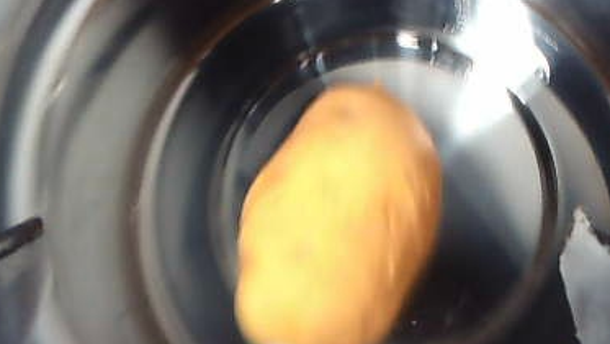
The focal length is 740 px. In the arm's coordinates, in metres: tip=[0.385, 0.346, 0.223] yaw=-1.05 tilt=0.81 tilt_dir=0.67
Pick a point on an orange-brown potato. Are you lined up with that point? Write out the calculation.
Orange-brown potato: pixel (337, 221)
Where the gripper would land, going straight down: (353, 314)
Error right in the image ≈ -0.004 m
Error up in the image ≈ 0.028 m
Image right, in the arm's axes = (cos(yaw), sin(yaw)) = (cos(-1.05), sin(-1.05)) = (0.498, -0.867)
Image up, in the arm's axes = (-sin(yaw), cos(yaw)) = (0.867, 0.498)
Move = error right × image right + error up × image up = -0.004 × (0.498, -0.867) + 0.028 × (0.867, 0.498) = (0.022, 0.017) m
Goal = tip + move = (0.385, 0.346) + (0.022, 0.017) = (0.407, 0.363) m
Length of the move = √(0.022² + 0.017²) = 0.028 m
Lined up (within 0.02 m)? 0.028 ≥ 0.02, so no
